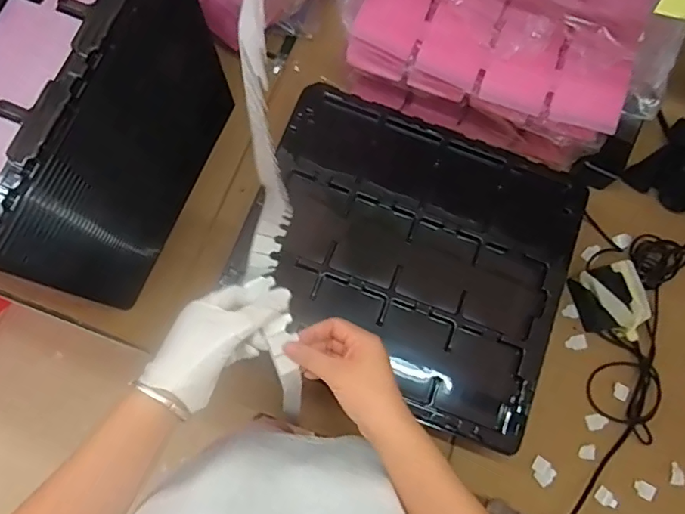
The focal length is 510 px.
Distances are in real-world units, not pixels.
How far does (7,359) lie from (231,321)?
47.93 inches

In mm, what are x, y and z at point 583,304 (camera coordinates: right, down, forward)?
(308, 60, 657)

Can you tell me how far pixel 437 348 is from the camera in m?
0.581

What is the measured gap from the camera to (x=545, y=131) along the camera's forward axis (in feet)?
2.055

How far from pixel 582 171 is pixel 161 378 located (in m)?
0.584

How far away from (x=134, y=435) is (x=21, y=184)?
8.67 inches

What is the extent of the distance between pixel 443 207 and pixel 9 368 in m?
1.301

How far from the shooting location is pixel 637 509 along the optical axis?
0.624 meters

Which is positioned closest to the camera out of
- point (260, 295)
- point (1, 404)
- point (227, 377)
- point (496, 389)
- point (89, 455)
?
point (89, 455)

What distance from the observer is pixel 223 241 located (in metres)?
0.699

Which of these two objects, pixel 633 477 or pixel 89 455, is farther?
pixel 633 477

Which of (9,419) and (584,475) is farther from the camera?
(9,419)

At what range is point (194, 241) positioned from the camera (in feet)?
2.277

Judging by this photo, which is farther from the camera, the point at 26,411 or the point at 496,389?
the point at 26,411

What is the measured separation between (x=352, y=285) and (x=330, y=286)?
2.6 cm

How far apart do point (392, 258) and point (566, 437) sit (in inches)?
12.74

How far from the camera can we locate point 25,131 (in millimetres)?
408

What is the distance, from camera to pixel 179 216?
2.295 ft

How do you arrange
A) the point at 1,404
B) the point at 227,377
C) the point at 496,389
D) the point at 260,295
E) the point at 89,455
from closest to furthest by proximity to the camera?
the point at 89,455
the point at 260,295
the point at 496,389
the point at 227,377
the point at 1,404

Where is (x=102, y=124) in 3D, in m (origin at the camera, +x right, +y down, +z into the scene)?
(-0.238, -0.131, 0.509)

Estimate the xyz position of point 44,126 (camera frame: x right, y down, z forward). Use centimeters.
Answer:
(-23.6, -10.3, 40.8)

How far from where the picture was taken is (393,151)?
62.6 centimetres

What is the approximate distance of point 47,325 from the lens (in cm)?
138.1
